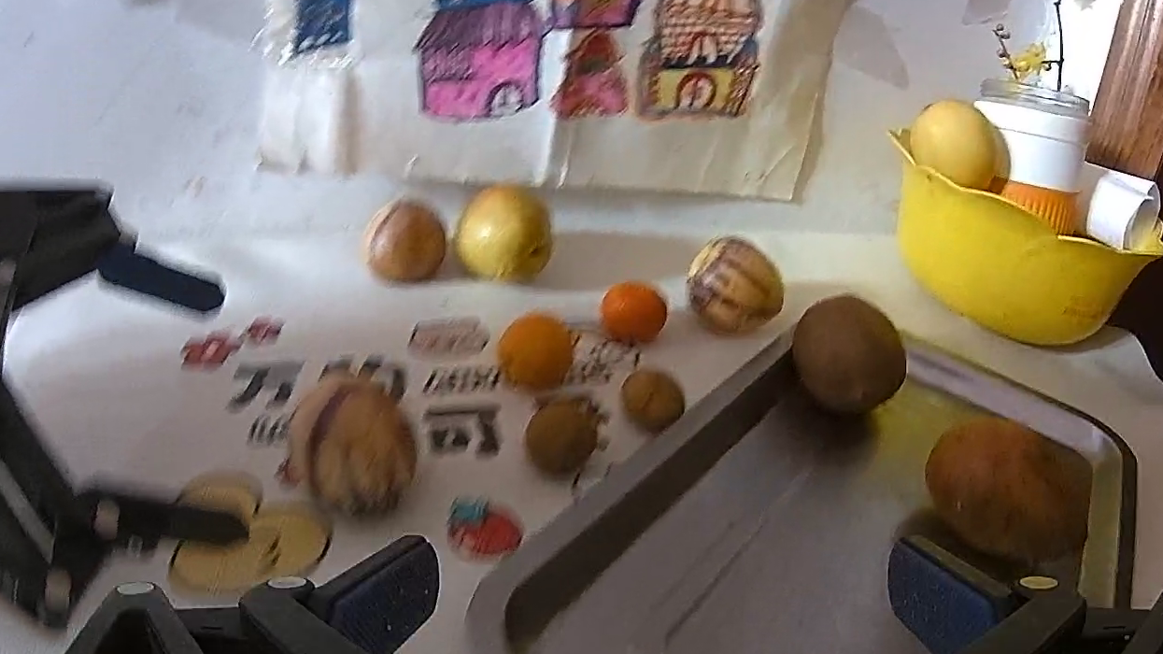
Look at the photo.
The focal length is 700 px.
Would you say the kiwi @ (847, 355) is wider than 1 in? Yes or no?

yes

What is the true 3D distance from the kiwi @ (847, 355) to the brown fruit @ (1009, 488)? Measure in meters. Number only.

0.102

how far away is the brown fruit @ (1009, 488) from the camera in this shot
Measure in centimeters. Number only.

23.9

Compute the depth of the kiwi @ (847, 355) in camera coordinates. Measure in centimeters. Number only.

31.4

